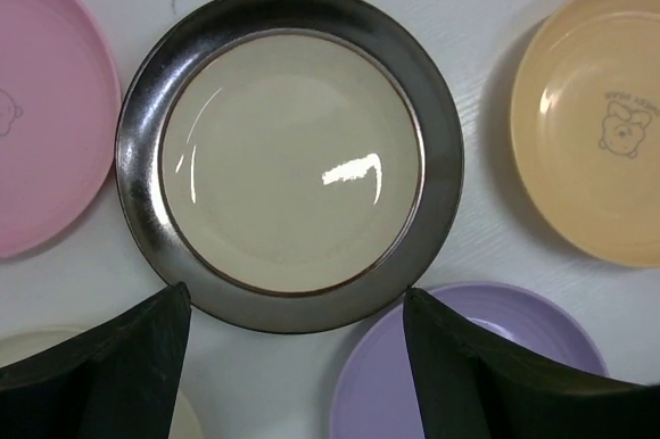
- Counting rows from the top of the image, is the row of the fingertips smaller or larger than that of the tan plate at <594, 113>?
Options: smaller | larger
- larger
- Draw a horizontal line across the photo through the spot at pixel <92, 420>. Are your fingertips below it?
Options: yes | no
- no
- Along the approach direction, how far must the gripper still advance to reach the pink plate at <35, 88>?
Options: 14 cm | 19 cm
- 19 cm
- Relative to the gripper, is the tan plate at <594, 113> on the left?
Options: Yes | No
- No
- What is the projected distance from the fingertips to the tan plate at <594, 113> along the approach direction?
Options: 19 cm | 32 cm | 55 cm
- 19 cm
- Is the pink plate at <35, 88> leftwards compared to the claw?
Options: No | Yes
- Yes
